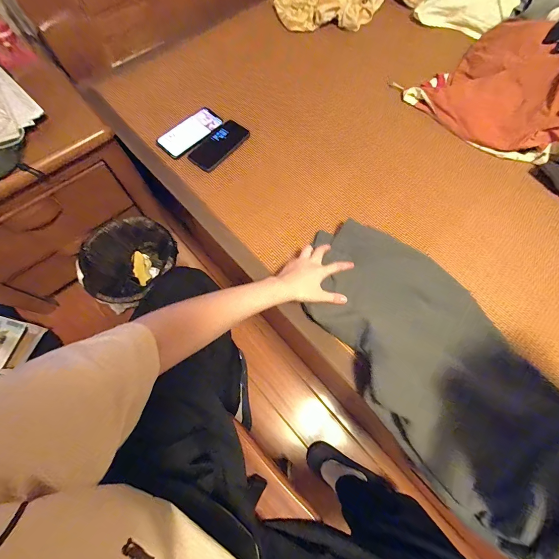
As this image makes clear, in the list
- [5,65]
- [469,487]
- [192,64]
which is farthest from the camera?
[192,64]

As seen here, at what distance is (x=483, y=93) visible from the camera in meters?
0.719

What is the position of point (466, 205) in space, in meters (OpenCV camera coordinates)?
(0.438, -0.173, 0.698)

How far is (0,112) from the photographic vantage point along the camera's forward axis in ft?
2.076

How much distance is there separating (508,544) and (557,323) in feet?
1.368

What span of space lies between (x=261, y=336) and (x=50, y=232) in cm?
64.7

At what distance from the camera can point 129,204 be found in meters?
0.890

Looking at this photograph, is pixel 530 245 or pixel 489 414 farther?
pixel 530 245

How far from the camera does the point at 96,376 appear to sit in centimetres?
24.7

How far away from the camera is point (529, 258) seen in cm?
65.0

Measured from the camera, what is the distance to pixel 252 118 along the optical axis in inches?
30.65

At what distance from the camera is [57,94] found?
2.140 feet

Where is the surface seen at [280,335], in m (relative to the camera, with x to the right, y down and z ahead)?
(0.004, 0.183, 0.979)

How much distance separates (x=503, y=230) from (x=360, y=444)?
696 millimetres

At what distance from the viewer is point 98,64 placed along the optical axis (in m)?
0.788

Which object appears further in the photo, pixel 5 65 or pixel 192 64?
pixel 192 64

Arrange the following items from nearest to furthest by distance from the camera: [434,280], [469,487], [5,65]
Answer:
[469,487] → [434,280] → [5,65]

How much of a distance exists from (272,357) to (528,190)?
81.7 centimetres

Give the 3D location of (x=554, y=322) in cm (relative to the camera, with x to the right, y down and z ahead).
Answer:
(55.7, 8.6, 60.3)

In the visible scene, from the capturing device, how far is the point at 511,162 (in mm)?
729

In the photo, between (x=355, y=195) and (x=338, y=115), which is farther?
(x=338, y=115)

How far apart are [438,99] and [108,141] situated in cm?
81.8

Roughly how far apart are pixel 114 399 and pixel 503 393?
22.15 inches
